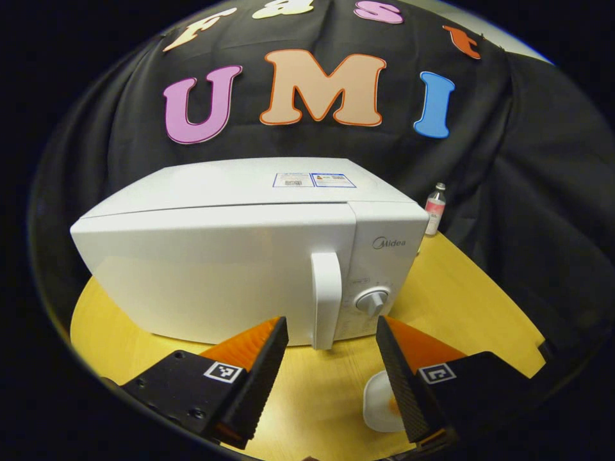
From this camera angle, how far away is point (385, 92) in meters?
0.418

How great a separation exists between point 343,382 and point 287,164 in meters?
0.369

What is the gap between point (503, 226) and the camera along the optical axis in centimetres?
60.6

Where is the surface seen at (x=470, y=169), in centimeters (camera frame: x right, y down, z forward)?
(58.6, -26.5, 53.9)

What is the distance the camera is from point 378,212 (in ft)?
0.481

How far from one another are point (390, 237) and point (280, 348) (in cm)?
12.7

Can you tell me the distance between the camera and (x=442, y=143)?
19.36 inches

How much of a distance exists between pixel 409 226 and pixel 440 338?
274 mm

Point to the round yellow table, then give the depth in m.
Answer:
(468, 301), 0.304 m

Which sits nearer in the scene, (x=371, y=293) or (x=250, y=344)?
(x=250, y=344)

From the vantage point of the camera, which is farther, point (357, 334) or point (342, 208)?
point (357, 334)

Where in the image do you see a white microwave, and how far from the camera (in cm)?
(225, 269), 16.1 cm

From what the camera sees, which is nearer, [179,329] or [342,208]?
[342,208]

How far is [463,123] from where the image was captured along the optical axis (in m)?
0.438

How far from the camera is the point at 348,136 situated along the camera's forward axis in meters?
0.498

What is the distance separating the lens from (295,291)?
181mm

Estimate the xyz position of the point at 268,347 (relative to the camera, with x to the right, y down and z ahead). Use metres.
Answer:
(-0.024, 0.073, 0.095)

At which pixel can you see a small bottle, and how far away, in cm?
(435, 209), 47.9 cm

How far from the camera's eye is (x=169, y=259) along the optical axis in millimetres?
152

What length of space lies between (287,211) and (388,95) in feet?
1.820
